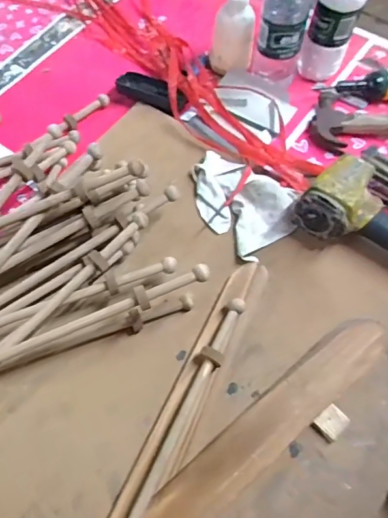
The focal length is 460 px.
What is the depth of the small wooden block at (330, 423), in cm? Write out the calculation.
Opposite edges: (343, 411), (320, 434)
Physical size ≈ 3.2 cm
Apparent size = sqrt((343 - 320)^2 + (434 - 411)^2) = 33 px
Depth = focal length * physical size / apparent size = 460 * 3.2 / 33 = 44.6 cm
